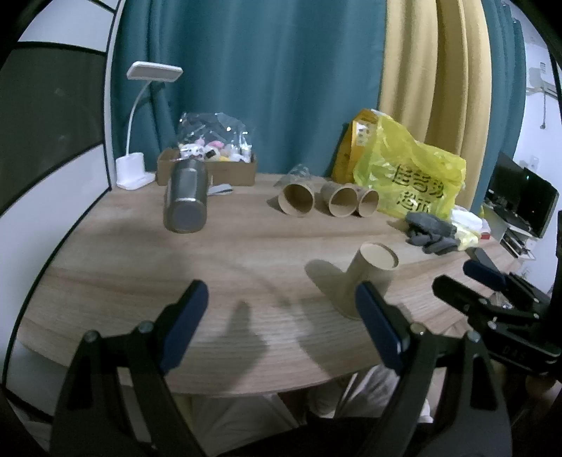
- Find the distance between the point at (340, 221) and the camera. Report lengths in centimeters.
- ~45.7 centimeters
- Which has more distance from the camera: the point at (116, 313) or the point at (404, 225)?
- the point at (404, 225)
- Would you say the point at (309, 55) lies more than 98 centimeters from where the camera is?
- no
